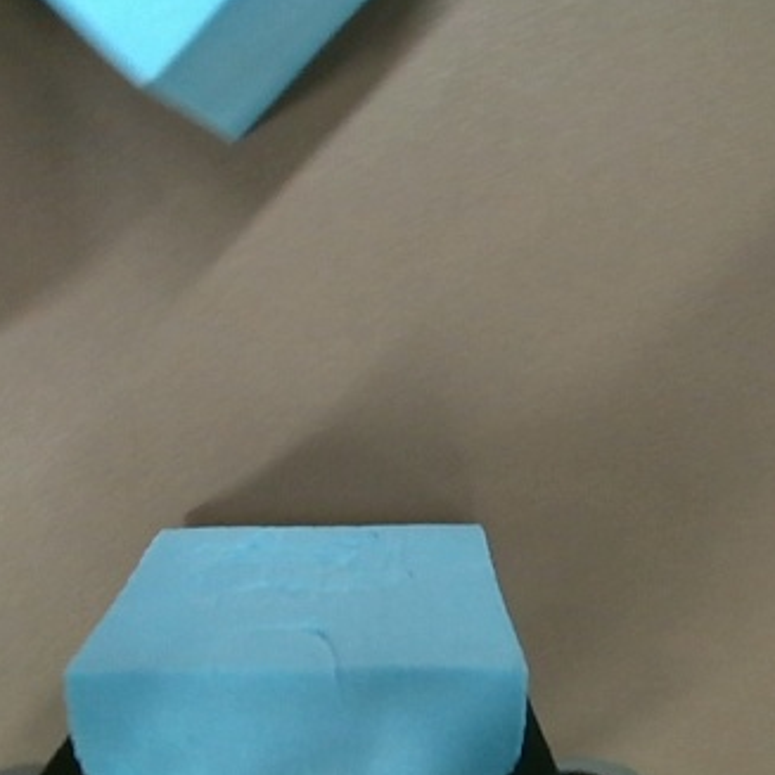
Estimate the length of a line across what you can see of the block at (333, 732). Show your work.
Real size ≈ 5.8 cm
Endpoints: (72, 732), (522, 732)
Size in pixels = 522 − 72 = 450 px
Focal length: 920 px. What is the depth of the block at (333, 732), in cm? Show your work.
Depth = focal length × real size / size in pixels = 920 × 5.8 / 450 = 11.9 cm
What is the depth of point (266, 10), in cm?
12.2
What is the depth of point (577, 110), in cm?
16.4
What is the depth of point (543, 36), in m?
0.16
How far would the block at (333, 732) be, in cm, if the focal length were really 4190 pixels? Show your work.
Depth = focal length × real size / size in pixels = 4190 × 5.8 / 450 = 54.0 cm
